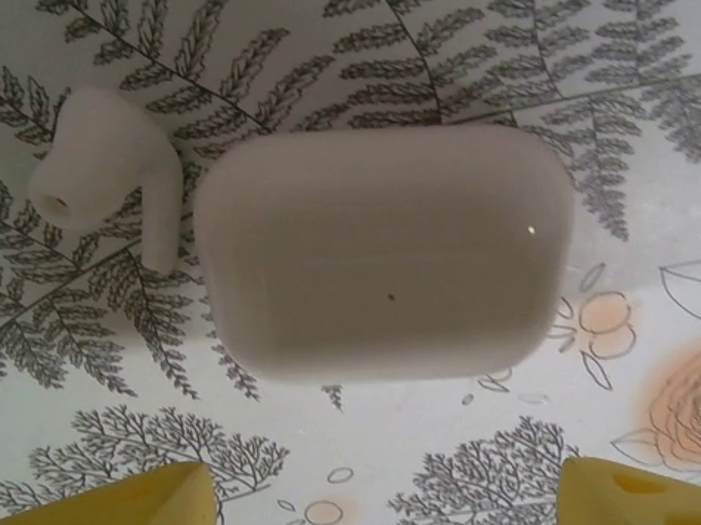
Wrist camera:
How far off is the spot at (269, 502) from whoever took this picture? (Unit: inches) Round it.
Roughly 5 in.
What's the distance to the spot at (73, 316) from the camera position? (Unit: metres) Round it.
Roughly 0.11 m.
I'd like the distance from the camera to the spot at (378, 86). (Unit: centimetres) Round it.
Roughly 9 cm.
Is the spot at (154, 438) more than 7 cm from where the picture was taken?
Yes.
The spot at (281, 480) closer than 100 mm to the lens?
No.
